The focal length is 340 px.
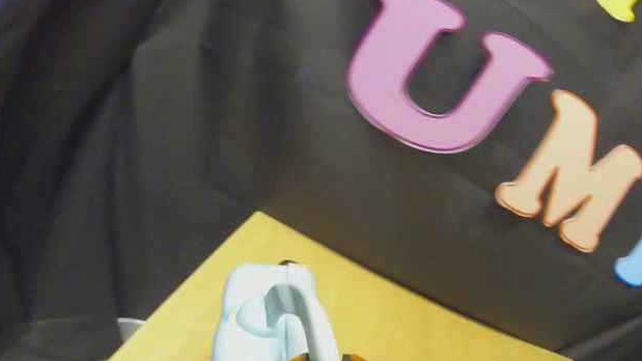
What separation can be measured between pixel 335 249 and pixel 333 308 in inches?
7.40

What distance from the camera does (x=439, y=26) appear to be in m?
0.47

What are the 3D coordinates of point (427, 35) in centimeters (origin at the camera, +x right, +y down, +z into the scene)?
(17.2, -28.0, 48.7)

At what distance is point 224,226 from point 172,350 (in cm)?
45.9

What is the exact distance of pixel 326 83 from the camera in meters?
0.56

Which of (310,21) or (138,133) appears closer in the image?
(310,21)

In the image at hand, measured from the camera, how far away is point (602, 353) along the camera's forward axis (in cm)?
54.2

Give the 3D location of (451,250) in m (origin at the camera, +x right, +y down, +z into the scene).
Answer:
(0.267, 0.157, 0.623)

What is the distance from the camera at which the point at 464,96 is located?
50.7cm

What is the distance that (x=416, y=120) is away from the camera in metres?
0.54

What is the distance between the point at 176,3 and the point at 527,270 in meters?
0.98

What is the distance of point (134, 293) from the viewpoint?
860 millimetres

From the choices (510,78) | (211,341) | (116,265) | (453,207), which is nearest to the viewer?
(211,341)

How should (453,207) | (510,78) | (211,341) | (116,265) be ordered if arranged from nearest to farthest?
(211,341)
(510,78)
(453,207)
(116,265)

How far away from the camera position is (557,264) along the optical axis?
56.7cm

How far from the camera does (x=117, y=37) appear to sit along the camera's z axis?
511 mm

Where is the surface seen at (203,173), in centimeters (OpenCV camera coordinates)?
(-26.6, -2.2, 72.2)

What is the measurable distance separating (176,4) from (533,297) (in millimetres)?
1067

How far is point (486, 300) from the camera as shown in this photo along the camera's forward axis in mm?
639

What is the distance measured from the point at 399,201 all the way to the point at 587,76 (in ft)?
1.54

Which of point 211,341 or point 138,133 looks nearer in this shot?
point 211,341

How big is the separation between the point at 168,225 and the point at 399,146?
595 millimetres

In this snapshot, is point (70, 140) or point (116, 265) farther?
point (116, 265)
